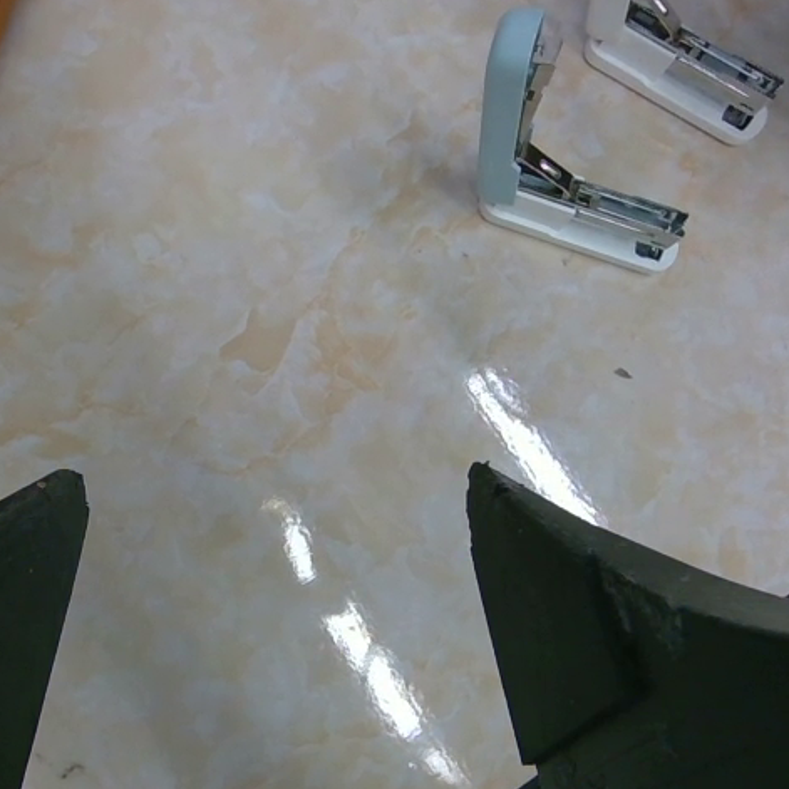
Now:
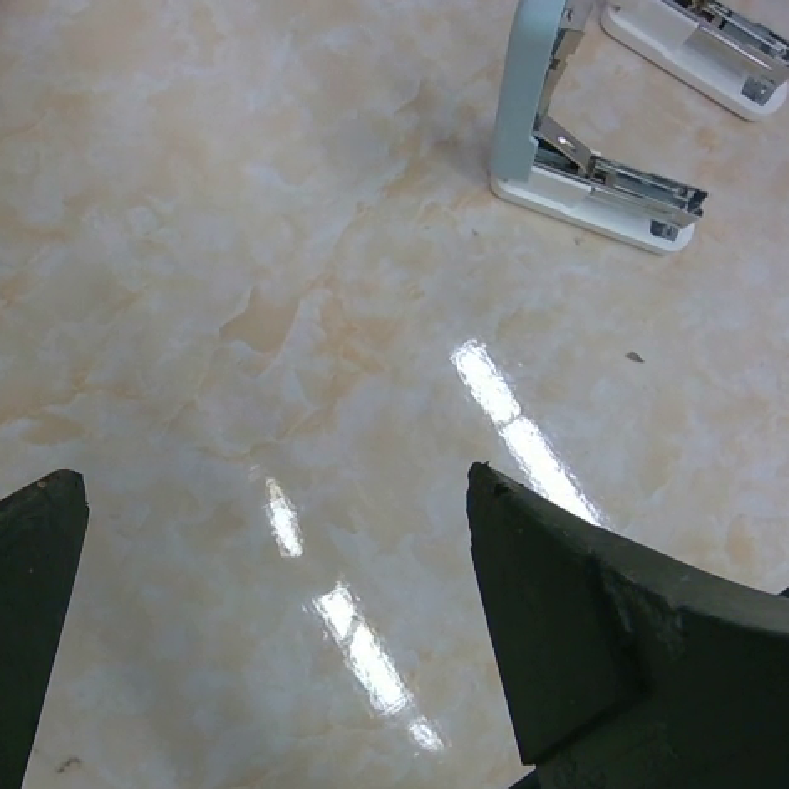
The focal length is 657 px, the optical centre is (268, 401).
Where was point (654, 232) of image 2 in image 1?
[639, 252]
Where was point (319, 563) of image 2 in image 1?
[315, 574]
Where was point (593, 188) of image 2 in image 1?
[578, 211]
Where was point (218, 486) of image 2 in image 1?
[218, 499]
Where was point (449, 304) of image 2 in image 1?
[441, 323]
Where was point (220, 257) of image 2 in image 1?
[220, 280]
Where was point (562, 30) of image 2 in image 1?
[535, 64]
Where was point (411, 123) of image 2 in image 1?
[403, 152]
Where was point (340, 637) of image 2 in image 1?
[336, 646]
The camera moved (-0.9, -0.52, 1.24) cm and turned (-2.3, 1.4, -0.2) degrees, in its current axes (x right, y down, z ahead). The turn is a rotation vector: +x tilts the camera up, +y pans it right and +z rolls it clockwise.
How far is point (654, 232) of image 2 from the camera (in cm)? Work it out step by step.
Same point in image 1: (639, 252)
Lens distortion: small
With the camera's turn undone = (639, 252) rotated by (2.3, -1.4, 0.2) degrees = (622, 227)
Shift in x = 622 - 654 = -32 px
Pixels from centre = 622 - 268 = 354 px
Depth = (focal length * move right - pixels from centre * move ahead) / shift = (657 * (-0.9) - 354 * 1.24) / (-32) = (-591.3 - 438.96) / (-32) = -1030.26 / (-32) = 32.2 cm
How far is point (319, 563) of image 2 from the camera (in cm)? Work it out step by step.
Same point in image 1: (315, 574)
Lens distortion: small
With the camera's turn undone = (315, 574) rotated by (2.3, -1.4, 0.2) degrees = (298, 546)
Shift in x = 298 - 319 = -21 px
Pixels from centre = 298 - 268 = 30 px
Depth = (focal length * move right - pixels from centre * move ahead) / shift = (657 * (-0.9) - 30 * 1.24) / (-21) = (-591.3 - 37.2) / (-21) = -628.5 / (-21) = 29.9 cm
